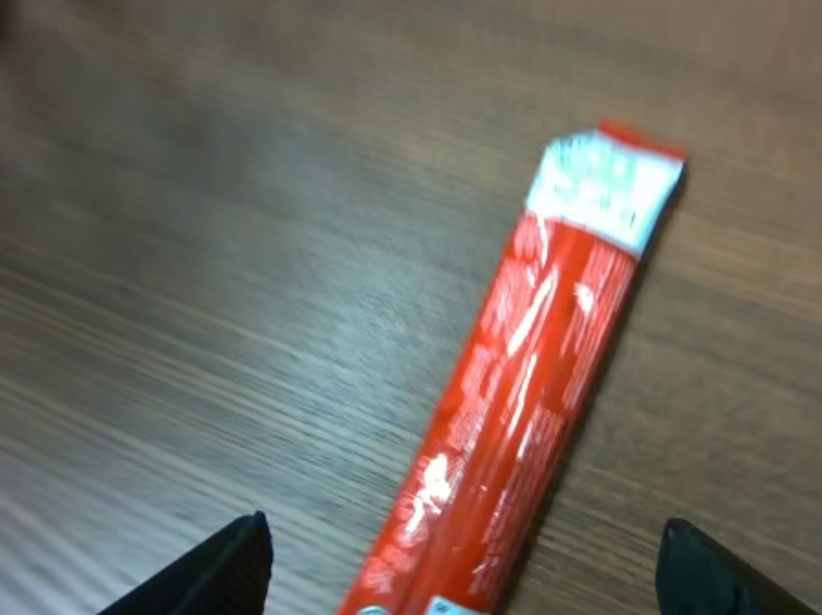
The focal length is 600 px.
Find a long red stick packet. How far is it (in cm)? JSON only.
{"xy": [528, 412], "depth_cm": 12.6}
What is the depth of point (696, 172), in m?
0.14
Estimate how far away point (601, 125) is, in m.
0.15
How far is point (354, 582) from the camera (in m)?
0.13
